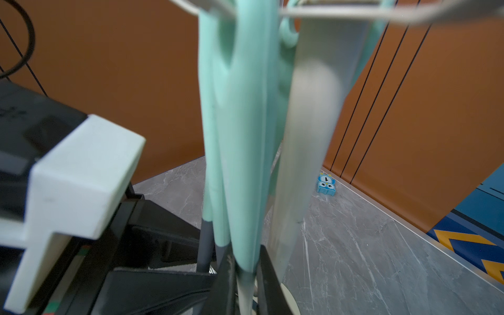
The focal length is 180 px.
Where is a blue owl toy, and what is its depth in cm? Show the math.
Pixel: (326, 180)
Edges: (325, 194), (327, 174)
Size in pixels = sqrt((327 - 325)^2 + (194 - 174)^2) = 20 px
True size: about 6.2 cm
Distance = focal length * true size / size in pixels = 180 * 6.2 / 20 = 55.8 cm
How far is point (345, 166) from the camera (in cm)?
59.1
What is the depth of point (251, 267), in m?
0.083
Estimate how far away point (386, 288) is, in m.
0.345
